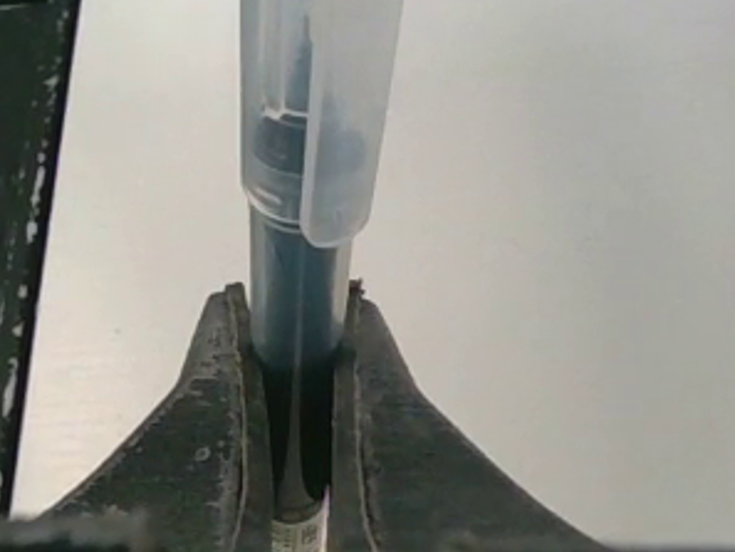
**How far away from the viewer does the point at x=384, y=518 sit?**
roughly 7.8 cm

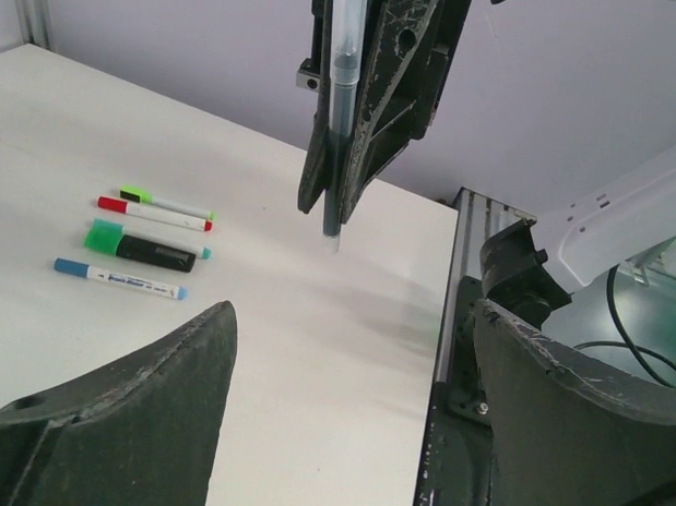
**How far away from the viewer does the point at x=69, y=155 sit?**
roughly 57.6 cm

